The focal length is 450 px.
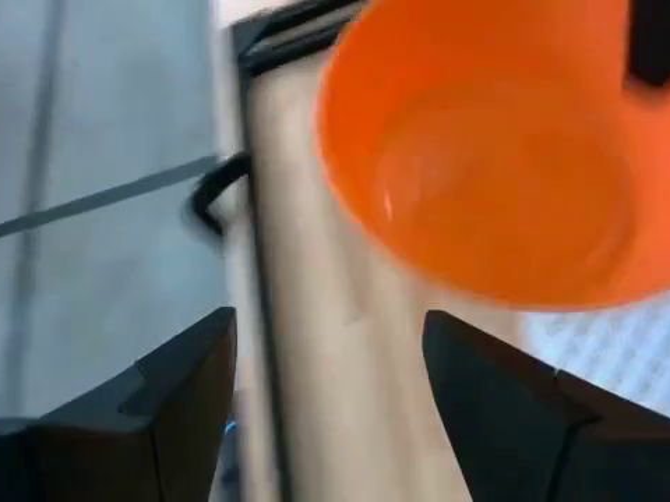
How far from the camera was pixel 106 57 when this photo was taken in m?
2.061

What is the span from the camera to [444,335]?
3.78 inches

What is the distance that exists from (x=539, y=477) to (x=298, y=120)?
489mm

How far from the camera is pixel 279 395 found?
403 millimetres

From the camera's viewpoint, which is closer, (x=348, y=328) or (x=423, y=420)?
(x=423, y=420)

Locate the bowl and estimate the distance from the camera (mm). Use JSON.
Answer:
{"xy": [504, 154], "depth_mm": 173}

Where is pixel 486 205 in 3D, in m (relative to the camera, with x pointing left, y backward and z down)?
(-0.054, -0.167, -0.016)

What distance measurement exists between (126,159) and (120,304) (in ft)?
2.057

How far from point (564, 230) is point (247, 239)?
352 millimetres

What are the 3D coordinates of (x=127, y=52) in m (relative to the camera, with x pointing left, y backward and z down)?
(0.971, -2.036, -0.931)

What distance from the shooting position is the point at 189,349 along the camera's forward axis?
0.256 feet

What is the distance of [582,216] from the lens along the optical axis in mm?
160

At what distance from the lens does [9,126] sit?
208.7 centimetres

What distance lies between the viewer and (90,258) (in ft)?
5.396

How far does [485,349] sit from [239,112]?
49.8cm

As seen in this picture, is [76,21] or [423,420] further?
[76,21]

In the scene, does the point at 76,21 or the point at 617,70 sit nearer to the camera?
the point at 617,70

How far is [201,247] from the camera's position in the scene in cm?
153.3
